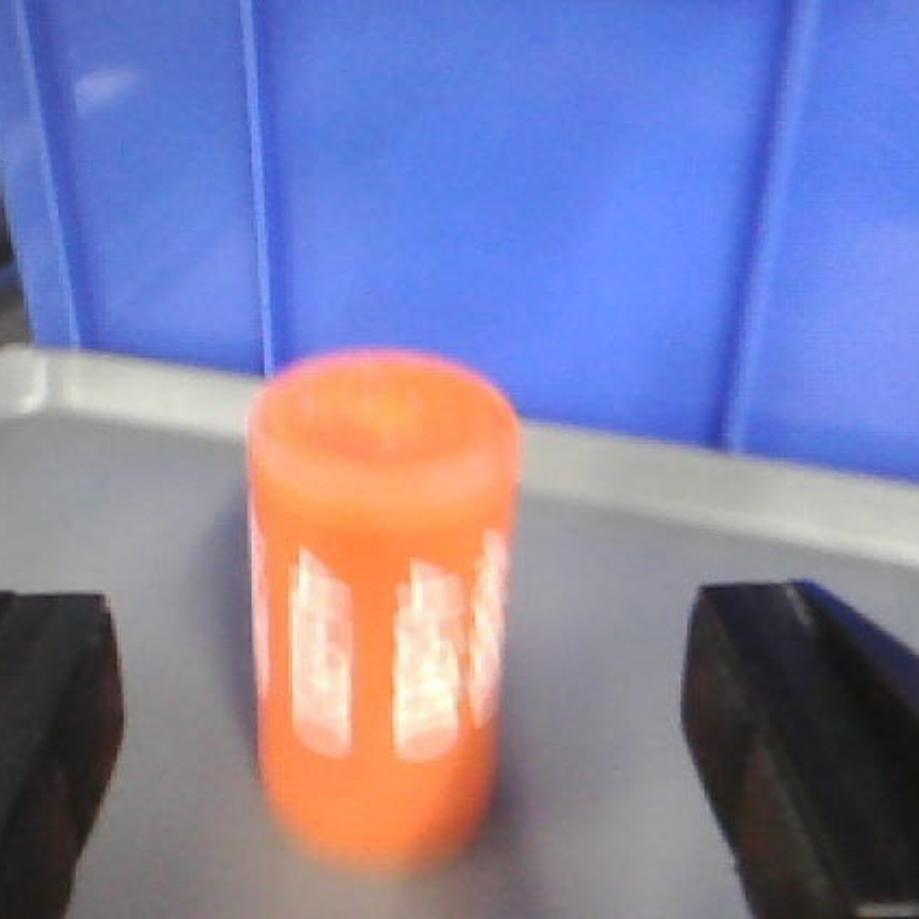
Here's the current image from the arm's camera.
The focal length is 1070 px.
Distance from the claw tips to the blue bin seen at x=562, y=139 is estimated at 19.0 centimeters.
